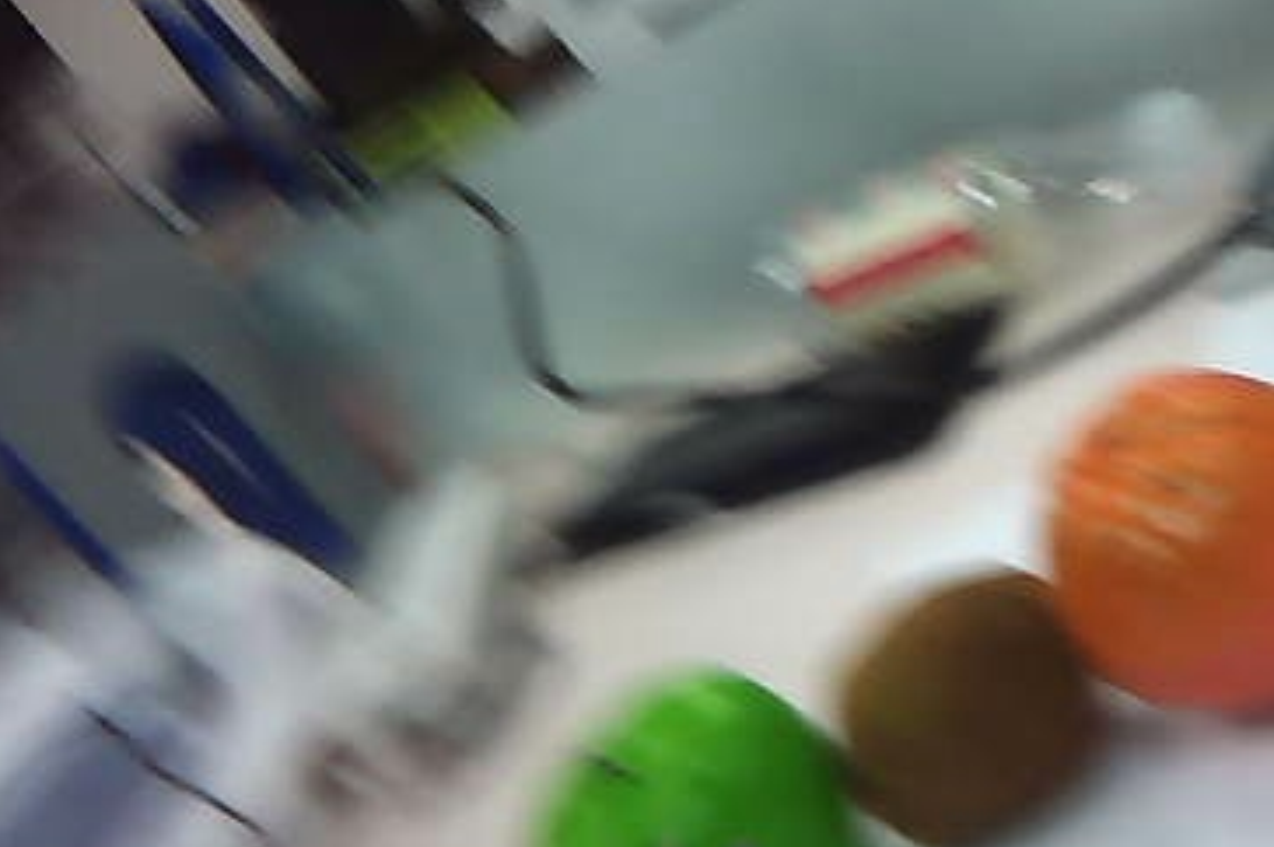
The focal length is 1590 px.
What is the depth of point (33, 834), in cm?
69.9
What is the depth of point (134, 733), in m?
0.726
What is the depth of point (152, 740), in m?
0.729
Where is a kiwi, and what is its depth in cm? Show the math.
Location: (974, 715)
Opposite edges: (910, 609), (1013, 823)
Apparent span = sqrt((1013 - 910)^2 + (823 - 609)^2) = 237 px
Real span: about 5.7 cm
Depth = focal length * real span / apparent span = 1590 * 5.7 / 237 = 38.2 cm
